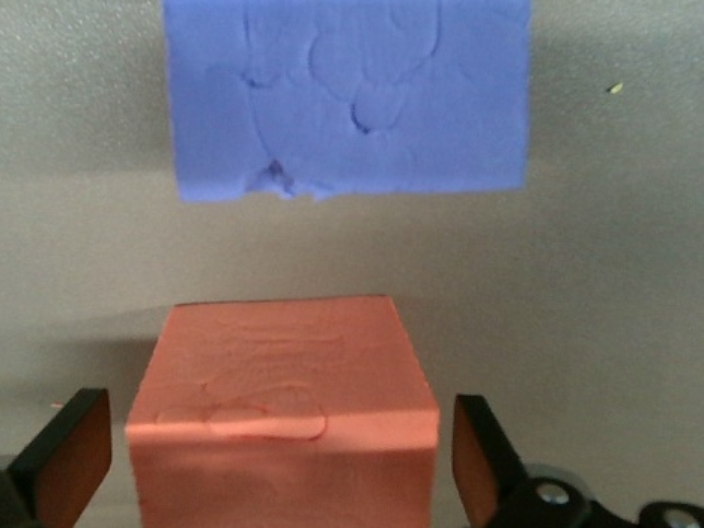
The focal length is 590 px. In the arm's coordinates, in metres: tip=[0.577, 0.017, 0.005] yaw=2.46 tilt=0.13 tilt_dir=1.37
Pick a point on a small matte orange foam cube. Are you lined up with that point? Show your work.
Small matte orange foam cube: pixel (282, 424)
Going straight down, the gripper lands at: (282, 426)
Error right in the image: about 0.001 m
Error up in the image: about 0.029 m
Image right, in the arm's axes = (cos(yaw), sin(yaw)) = (cos(2.46), sin(2.46)) = (-0.777, 0.630)
Image up, in the arm's axes = (-sin(yaw), cos(yaw)) = (-0.630, -0.777)
Move = error right * image right + error up * image up = 0.001 * (-0.777, 0.630) + 0.029 * (-0.630, -0.777) = (-0.019, -0.022) m
Target = tip + move = (0.577, 0.017) + (-0.019, -0.022) = (0.558, -0.005) m
Length of the move = sqrt((-0.019)^2 + (-0.022)^2) = 0.029 m
Lined up (within 0.02 m)? 0.029 >= 0.02, so no
